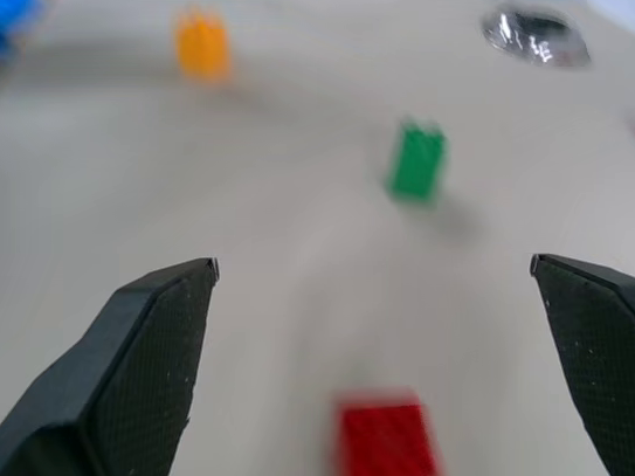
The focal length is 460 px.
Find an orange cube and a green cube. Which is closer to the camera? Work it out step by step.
Orange cube: at (202, 42), depth ≈ 35.8 cm
Green cube: at (421, 152), depth ≈ 29.1 cm
Comparison: 29.1 < 35.8
Closer to the camera: green cube
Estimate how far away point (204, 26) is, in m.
0.36
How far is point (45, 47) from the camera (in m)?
0.41
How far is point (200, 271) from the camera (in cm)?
9.3
